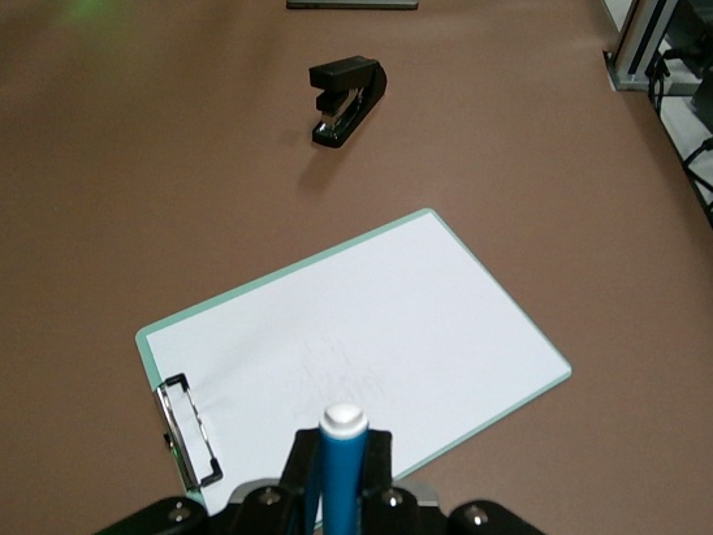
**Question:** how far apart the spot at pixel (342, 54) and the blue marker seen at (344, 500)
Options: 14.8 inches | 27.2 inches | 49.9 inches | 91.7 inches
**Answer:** 27.2 inches

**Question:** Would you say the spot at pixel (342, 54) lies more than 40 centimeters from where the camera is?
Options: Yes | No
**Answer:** Yes

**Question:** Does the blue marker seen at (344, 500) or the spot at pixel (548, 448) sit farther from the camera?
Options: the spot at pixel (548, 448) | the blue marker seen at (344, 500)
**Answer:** the spot at pixel (548, 448)

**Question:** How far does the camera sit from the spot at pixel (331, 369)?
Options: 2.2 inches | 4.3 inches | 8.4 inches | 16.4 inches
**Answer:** 16.4 inches

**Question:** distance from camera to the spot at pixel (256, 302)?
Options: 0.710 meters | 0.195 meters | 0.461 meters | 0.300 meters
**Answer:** 0.461 meters

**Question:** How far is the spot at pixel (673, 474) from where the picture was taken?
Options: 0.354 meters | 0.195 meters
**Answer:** 0.354 meters

